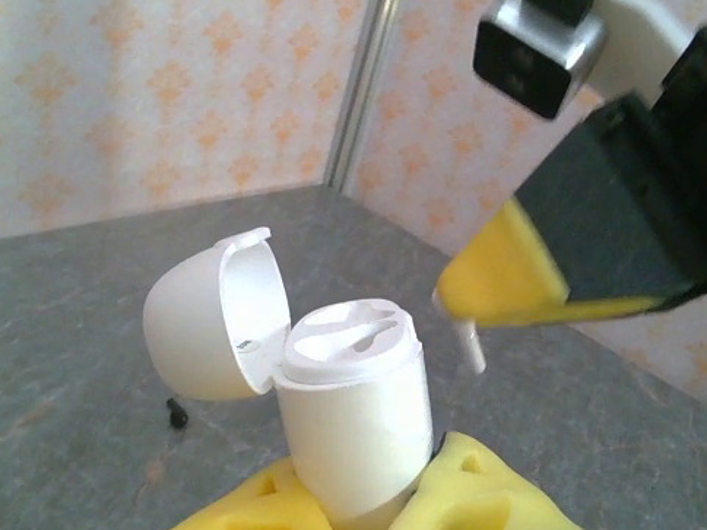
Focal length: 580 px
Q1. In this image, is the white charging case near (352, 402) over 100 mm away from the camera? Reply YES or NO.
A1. NO

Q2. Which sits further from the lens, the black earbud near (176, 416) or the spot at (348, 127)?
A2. the spot at (348, 127)

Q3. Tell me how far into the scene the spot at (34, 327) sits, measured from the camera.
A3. 494 mm

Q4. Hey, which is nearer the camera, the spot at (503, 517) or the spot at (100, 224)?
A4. the spot at (503, 517)

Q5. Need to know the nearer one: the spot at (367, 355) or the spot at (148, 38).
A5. the spot at (367, 355)

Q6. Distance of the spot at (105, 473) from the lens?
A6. 390 mm

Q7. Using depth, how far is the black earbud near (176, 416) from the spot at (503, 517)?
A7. 414 mm

